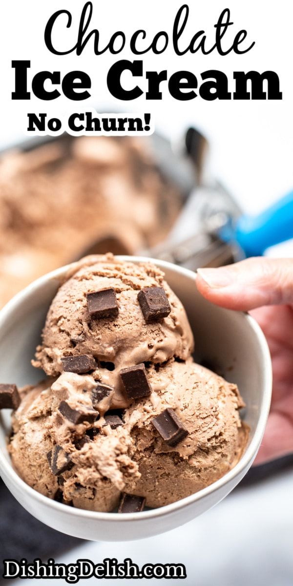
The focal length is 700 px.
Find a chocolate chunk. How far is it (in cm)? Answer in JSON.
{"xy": [169, 427], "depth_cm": 27.9}
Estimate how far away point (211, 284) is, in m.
0.32
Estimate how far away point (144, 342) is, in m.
0.29
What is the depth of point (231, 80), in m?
0.41
